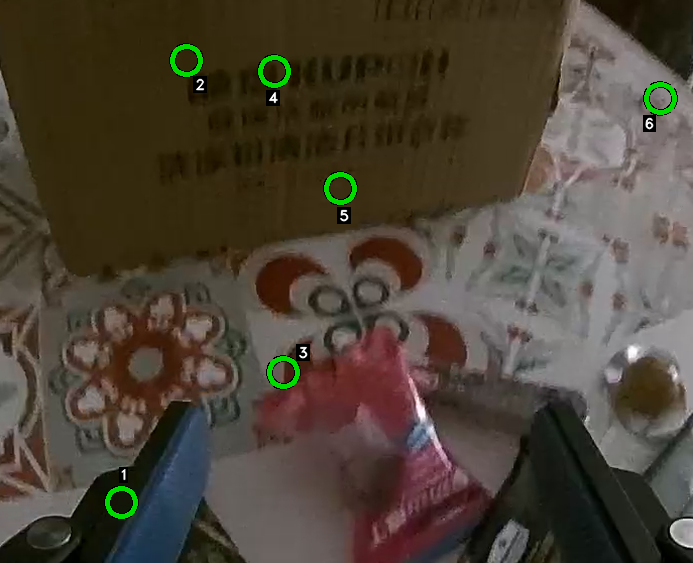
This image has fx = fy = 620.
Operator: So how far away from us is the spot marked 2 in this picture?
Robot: roughly 0.200 m
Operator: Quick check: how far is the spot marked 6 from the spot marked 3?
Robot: roughly 0.347 m
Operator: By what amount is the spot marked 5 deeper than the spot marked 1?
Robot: roughly 0.183 m
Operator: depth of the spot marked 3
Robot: roughly 0.242 m
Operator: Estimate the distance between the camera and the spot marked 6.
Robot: roughly 0.403 m
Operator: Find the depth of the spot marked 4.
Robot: roughly 0.215 m
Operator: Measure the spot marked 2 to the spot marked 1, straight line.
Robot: roughly 0.160 m
